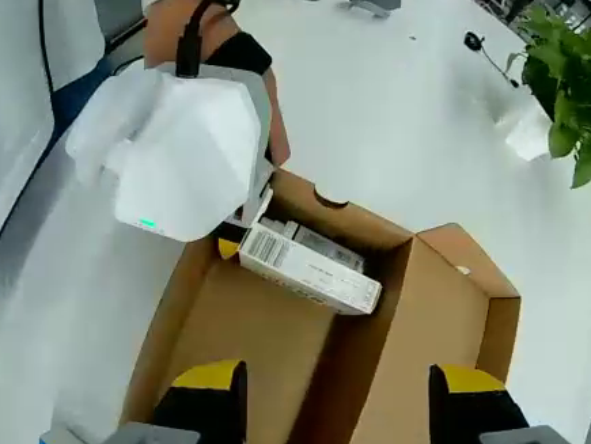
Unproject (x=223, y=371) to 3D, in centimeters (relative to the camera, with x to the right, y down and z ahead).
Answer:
(-2.8, 5.6, 9.5)

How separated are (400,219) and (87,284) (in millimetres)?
378

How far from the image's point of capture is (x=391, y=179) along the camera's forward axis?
37.2cm

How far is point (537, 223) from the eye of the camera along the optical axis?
43.6 centimetres

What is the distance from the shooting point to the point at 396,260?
25.1 centimetres

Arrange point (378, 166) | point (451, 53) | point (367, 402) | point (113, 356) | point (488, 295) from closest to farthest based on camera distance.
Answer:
point (367, 402) < point (113, 356) < point (488, 295) < point (378, 166) < point (451, 53)

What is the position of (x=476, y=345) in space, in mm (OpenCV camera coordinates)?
(196, 134, 247)

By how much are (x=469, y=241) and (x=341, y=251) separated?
0.12 metres

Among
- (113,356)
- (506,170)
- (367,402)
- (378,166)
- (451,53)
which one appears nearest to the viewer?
(367,402)

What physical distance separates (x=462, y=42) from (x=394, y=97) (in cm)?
57.7

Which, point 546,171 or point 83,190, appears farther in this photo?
point 546,171

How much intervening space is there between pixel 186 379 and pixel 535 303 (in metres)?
0.55

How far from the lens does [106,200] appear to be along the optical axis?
27.6cm

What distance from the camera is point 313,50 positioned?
17.61 inches

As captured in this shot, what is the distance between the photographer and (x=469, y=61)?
628mm

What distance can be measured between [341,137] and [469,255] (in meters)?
0.23

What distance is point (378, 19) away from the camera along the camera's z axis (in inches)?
22.52

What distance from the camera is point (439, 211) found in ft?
1.22

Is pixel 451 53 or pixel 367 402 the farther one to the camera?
pixel 451 53

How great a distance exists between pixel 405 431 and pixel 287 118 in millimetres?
381

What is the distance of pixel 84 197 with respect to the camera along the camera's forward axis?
270 mm

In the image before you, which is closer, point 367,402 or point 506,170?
point 367,402

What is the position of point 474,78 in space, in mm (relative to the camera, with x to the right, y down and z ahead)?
(467, -401, 589)
